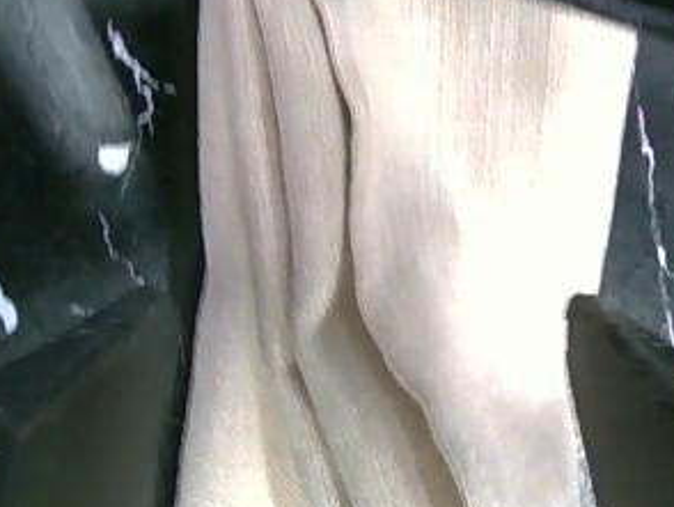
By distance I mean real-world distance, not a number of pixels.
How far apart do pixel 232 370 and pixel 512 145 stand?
68 mm

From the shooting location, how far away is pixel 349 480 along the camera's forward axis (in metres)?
0.177

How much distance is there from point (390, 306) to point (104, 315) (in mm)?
55

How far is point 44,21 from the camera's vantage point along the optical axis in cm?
14.8

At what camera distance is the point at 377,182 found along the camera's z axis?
16.3cm

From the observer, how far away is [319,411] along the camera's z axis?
173 mm

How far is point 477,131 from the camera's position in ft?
0.548

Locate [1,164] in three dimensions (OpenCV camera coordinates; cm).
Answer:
(-5.7, -1.5, 15.3)

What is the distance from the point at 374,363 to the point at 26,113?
0.250ft

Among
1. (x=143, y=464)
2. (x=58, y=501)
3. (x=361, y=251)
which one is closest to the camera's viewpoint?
(x=58, y=501)

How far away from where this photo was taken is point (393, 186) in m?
0.163

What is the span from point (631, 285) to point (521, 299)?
0.060 meters

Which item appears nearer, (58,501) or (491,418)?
(58,501)

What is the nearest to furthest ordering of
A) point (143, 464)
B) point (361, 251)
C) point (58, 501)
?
point (58, 501) → point (143, 464) → point (361, 251)

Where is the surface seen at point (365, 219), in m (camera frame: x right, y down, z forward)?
(0.005, -0.006, 0.161)

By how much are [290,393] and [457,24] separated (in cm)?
7.6

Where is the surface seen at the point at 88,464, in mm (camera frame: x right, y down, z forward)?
(-31, 26, 114)

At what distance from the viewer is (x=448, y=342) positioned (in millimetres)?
167

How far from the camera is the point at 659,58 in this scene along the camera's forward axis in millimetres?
200

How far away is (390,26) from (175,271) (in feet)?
0.202

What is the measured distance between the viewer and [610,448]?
12.6 centimetres

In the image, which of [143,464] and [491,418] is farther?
[491,418]

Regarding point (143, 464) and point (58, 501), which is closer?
point (58, 501)
